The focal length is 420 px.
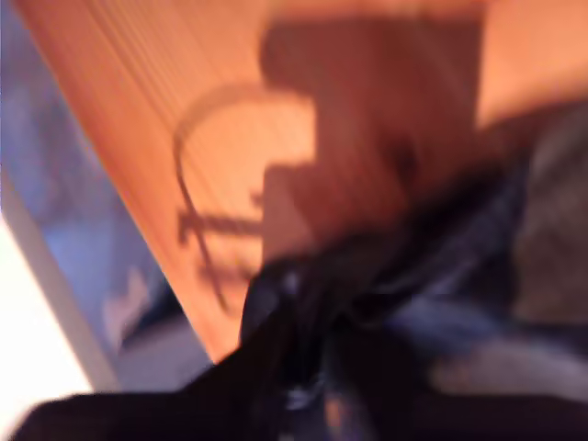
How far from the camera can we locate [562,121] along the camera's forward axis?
16.5 centimetres

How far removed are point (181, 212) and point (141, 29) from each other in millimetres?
98

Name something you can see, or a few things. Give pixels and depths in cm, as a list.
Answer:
- dark underwear [459, 303]: 18.2 cm

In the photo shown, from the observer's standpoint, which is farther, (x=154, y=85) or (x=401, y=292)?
(x=154, y=85)

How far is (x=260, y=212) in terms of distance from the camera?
21.1cm

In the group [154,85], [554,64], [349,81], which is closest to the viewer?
[554,64]

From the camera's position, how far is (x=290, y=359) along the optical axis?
11.0 centimetres

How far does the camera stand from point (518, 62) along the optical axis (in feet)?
0.55

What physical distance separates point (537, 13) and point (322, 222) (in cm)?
12.2

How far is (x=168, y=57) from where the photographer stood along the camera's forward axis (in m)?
0.22

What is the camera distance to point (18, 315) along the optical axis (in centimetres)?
26.4

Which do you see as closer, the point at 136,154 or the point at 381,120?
the point at 381,120

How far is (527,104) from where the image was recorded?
0.17 metres

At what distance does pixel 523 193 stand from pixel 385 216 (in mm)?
56

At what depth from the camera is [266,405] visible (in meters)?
0.08

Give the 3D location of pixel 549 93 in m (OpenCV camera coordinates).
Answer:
(0.099, -0.050, 0.166)

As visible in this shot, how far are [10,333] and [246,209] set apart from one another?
0.605ft

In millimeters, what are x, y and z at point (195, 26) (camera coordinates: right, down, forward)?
(-52, -98, 211)
